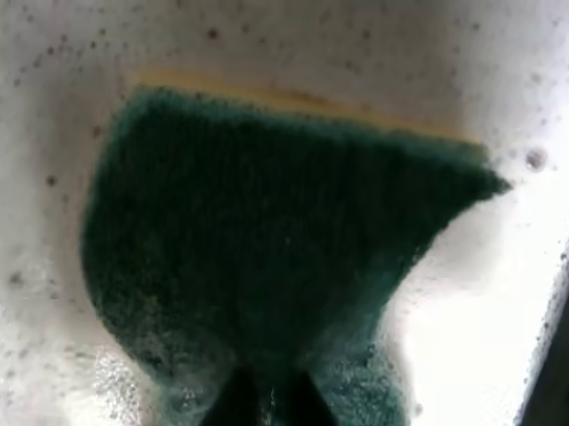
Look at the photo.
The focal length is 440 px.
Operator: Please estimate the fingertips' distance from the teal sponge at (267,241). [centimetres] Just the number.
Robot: 3.4
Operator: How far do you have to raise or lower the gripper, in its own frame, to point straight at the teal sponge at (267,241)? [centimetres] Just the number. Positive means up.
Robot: 3.3
